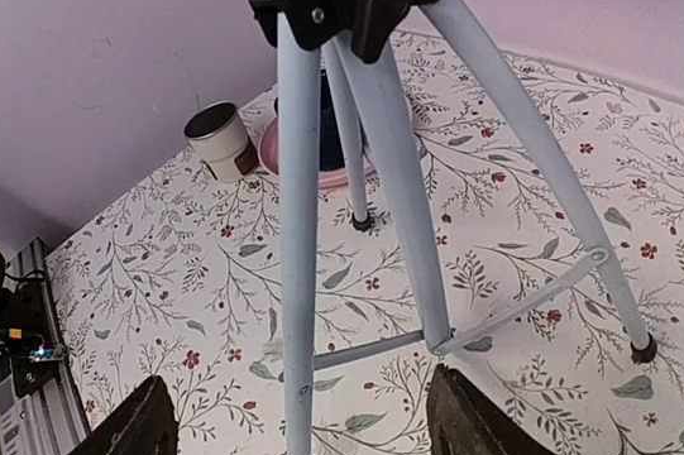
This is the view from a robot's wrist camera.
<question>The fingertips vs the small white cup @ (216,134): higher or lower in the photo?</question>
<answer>lower</answer>
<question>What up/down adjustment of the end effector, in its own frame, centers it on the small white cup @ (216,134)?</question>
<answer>down 0.084m</answer>
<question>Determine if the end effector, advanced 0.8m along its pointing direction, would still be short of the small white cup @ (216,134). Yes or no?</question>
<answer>no</answer>
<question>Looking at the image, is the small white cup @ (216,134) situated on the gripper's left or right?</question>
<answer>left</answer>
